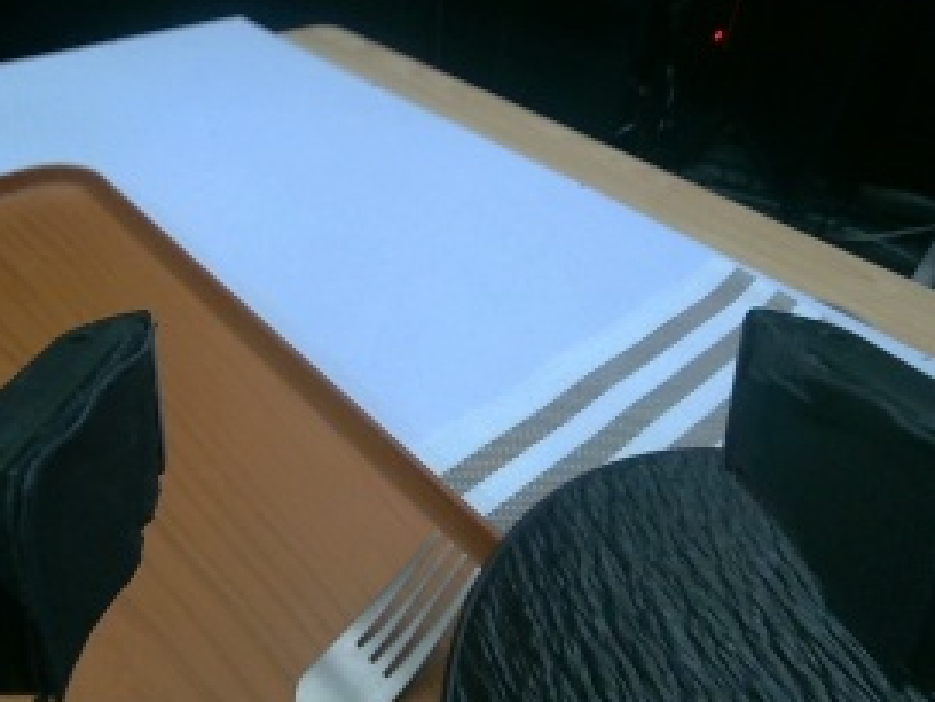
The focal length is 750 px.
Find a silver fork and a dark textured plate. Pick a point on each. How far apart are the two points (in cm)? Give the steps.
Silver fork: at (366, 669), depth ≈ 21.2 cm
Dark textured plate: at (644, 607), depth ≈ 21.7 cm
Gap across the image ≈ 8.3 cm
Depth gap = 21.7 - 21.2 = 0.5 cm
Straight-line distance = sqrt(gap across the image^2 + depth gap^2) = sqrt(8.3^2 + 0.5^2) = 8.3 cm
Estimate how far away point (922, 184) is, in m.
1.571
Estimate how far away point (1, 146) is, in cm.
47.1
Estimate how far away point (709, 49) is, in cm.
176.3
